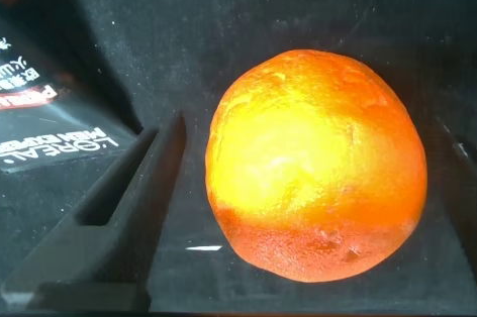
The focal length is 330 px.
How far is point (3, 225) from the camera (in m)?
0.186
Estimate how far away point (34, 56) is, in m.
0.111
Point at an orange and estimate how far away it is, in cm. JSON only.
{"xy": [316, 178], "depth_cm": 7.9}
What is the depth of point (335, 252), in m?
0.087
